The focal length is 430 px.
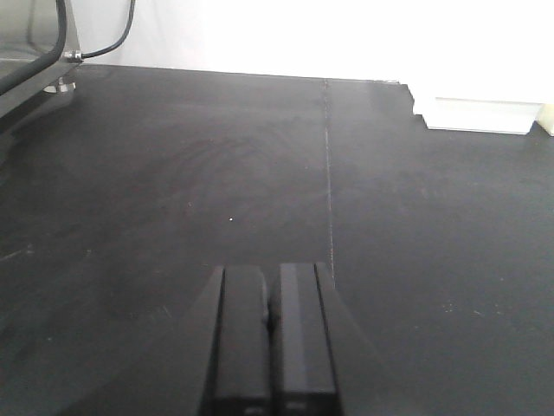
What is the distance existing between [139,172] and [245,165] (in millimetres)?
116

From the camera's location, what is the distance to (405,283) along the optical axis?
13.15 inches

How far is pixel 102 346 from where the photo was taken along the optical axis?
0.916 feet

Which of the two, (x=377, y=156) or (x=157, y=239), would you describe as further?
(x=377, y=156)

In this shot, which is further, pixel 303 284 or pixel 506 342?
pixel 506 342

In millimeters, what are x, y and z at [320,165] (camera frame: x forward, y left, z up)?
(491, -60, 29)

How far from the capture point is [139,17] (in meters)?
0.750

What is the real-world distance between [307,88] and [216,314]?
25.74 inches

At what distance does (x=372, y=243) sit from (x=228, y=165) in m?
0.191

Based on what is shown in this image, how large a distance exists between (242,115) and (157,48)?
27.7 cm

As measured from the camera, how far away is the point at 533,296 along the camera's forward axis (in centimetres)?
32.6

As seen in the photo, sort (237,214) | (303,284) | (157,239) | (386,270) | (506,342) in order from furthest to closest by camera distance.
(237,214) > (157,239) > (386,270) > (506,342) > (303,284)

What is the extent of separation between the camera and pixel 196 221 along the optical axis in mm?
395

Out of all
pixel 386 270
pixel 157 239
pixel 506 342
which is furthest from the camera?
pixel 157 239

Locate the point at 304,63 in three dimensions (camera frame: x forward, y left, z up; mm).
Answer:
(761, -64, 225)

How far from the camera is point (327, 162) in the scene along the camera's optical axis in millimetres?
497

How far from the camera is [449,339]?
291 mm

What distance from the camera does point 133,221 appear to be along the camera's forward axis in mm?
392

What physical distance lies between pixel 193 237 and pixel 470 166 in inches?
12.94

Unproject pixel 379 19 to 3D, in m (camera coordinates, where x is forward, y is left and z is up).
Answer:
(0.710, -0.184, 0.282)

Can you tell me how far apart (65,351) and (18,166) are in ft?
0.890

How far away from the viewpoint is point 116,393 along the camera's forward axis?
61mm

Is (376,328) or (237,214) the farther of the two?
(237,214)
